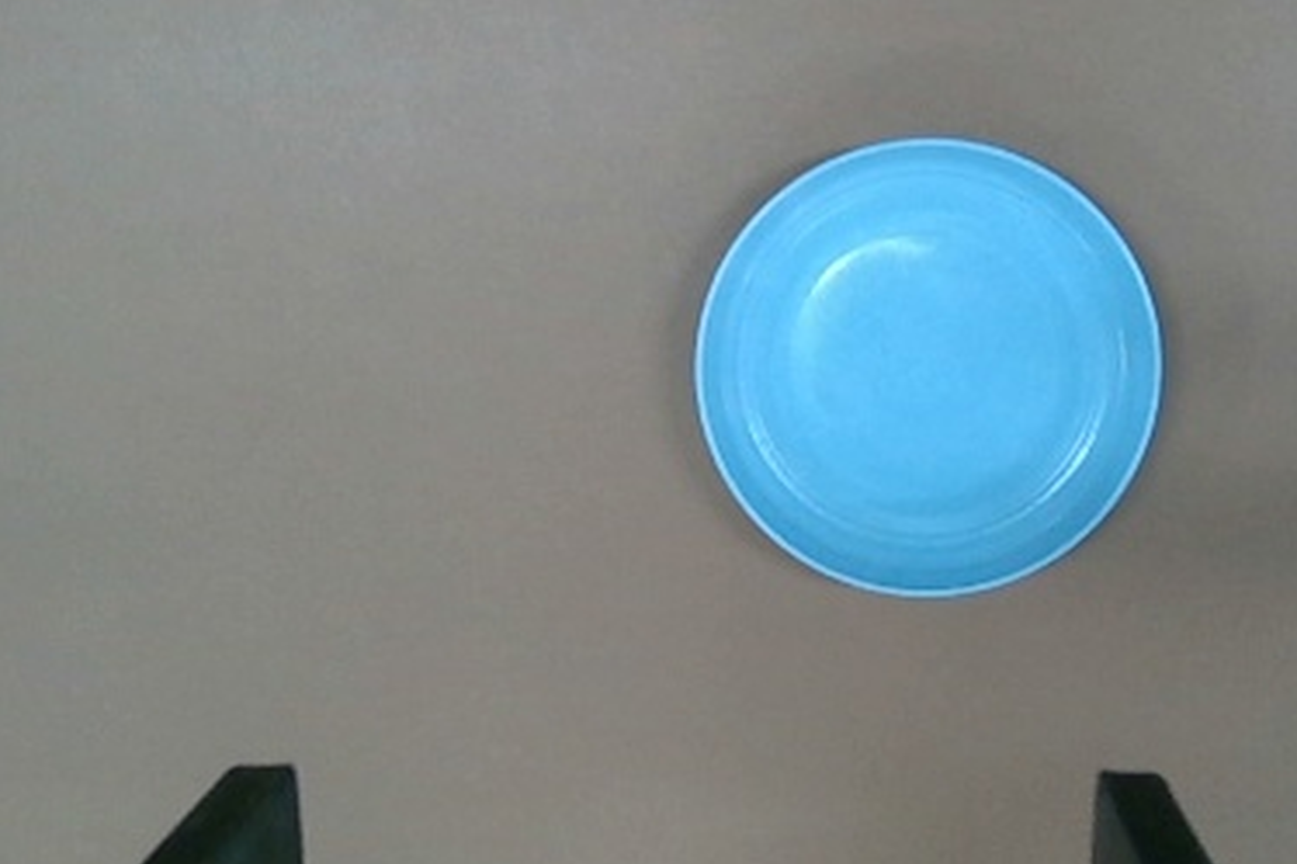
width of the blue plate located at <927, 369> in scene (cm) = 20
